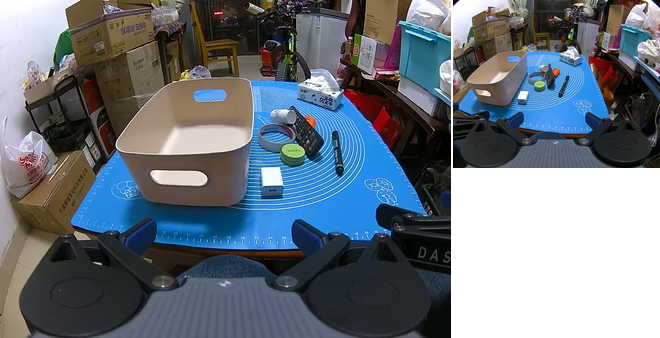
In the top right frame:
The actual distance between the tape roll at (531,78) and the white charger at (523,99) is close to seventeen centimetres.
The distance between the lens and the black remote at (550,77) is forty-three centimetres.
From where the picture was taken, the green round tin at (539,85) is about forty-one centimetres away.
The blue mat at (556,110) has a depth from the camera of thirty-four centimetres.
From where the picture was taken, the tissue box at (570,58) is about sixty centimetres away.
